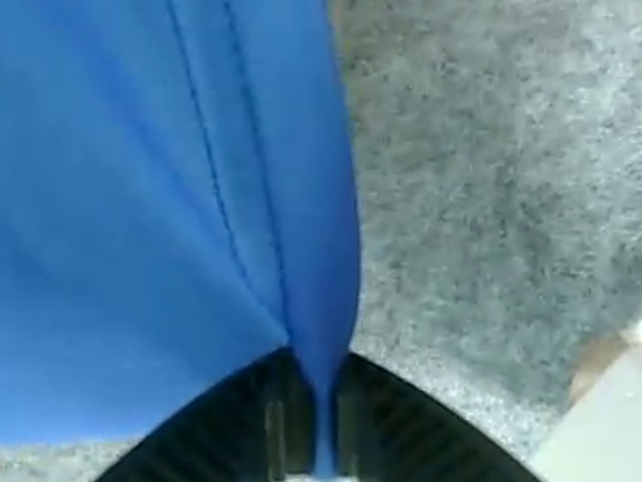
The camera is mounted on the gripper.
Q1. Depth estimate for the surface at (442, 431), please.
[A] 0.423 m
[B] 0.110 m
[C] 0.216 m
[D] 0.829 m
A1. B

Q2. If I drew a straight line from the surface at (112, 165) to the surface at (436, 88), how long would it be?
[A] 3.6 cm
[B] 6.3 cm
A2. B

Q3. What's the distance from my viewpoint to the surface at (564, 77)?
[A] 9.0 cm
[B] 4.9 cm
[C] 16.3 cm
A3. C

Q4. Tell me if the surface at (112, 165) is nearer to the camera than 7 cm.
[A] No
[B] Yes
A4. A

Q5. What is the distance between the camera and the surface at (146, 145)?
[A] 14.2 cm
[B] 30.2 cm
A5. A

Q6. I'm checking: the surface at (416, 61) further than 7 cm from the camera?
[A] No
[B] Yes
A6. B

